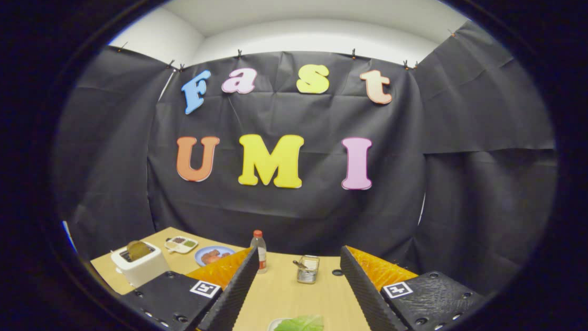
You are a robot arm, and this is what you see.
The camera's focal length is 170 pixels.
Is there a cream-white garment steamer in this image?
No.
am i right that the small metal basket at pixel (311, 271) is further from camera than point (263, 85)
Answer absent if you can't see it.
No.
Say which is nearer to the lens: the wooden table at pixel (288, 296) or point (302, 202). Answer absent if you can't see it.
The wooden table at pixel (288, 296).
what depth is point (355, 192) at
84.4 centimetres.
Can the camera see the small divided dish right now?
Yes.
Distance, the blue plate at pixel (213, 255) to point (374, 112)? Answer absent if you can't see it.
117.5 centimetres.
